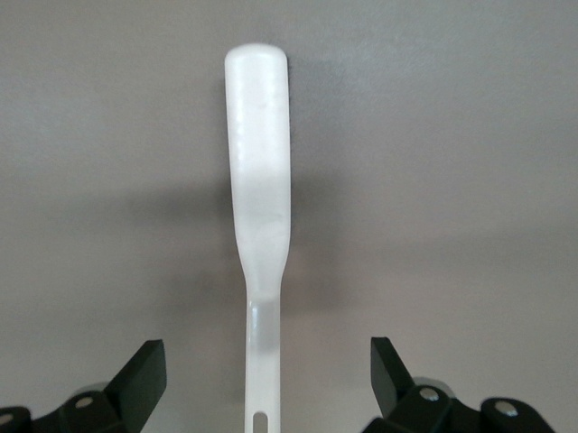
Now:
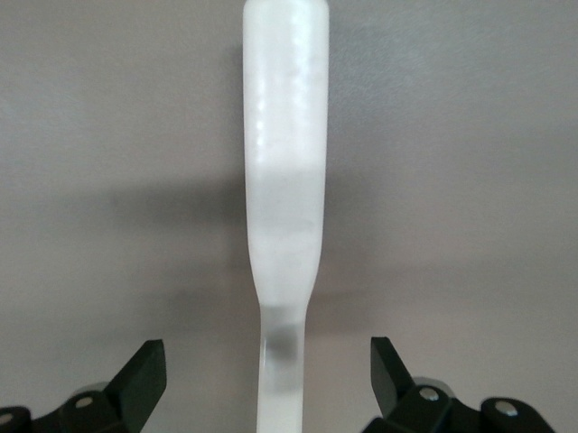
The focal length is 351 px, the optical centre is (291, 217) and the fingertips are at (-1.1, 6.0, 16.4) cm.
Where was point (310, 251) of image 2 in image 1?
[281, 237]
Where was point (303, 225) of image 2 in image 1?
[275, 218]
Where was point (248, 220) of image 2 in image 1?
[235, 216]
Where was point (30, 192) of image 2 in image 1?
[62, 198]
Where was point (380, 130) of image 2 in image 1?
[339, 141]
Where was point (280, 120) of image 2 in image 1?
[255, 140]
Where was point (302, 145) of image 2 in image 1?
[271, 158]
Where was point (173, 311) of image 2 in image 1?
[177, 293]
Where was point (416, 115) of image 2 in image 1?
[367, 128]
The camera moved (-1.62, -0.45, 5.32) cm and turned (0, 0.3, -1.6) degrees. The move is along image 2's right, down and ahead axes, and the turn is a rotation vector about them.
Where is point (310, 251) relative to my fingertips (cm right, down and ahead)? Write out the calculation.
Match in image 1: (281, 237)
Lens distortion: small
Without the rotation = (281, 237) rotated by (0, -0.3, 1.6) degrees = (279, 237)
Parallax in x = 279 - 310 = -31 px
Pixels from centre = 279 - 291 = -12 px
Depth = (focal length × move right - pixels from centre × move ahead) / parallax = (351 × (-1.62) - (-12) × 5.32) / (-31) = (-568.62 - (-63.84)) / (-31) = -504.78 / (-31) = 16.3 cm
Right of the camera = (x - centre x) × depth / focal length = (310 - 291) × 16.3 / 351 = 0.9 cm
Down from the camera = (y - centre y) × depth / focal length = (251 - 217) × 16.3 / 351 = 1.6 cm
From the fingertips = (right, down, depth) - fingertips = (0.9, 1.6, 16.3) - (-1.1, 6.0, 16.4) = (2.0, -4.4, -0.1) cm
Is that point where the fingertips would close? no
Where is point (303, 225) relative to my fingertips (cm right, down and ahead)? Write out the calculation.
Match in image 1: (275, 218)
Lens distortion: small
Without the rotation = (275, 218) rotated by (0, -0.3, 1.6) degrees = (273, 218)
Parallax in x = 273 - 303 = -30 px
Pixels from centre = 273 - 291 = -18 px
Depth = (focal length × move right - pixels from centre × move ahead) / parallax = (351 × (-1.62) - (-18) × 5.32) / (-30) = (-568.62 - (-95.76)) / (-30) = -472.86 / (-30) = 15.8 cm
Right of the camera = (x - centre x) × depth / focal length = (303 - 291) × 15.8 / 351 = 0.5 cm
Down from the camera = (y - centre y) × depth / focal length = (225 - 217) × 15.8 / 351 = 0.4 cm
From the fingertips = (right, down, depth) - fingertips = (0.5, 0.4, 15.8) - (-1.1, 6.0, 16.4) = (1.6, -5.6, -0.6) cm
Is that point where the fingertips would close? no
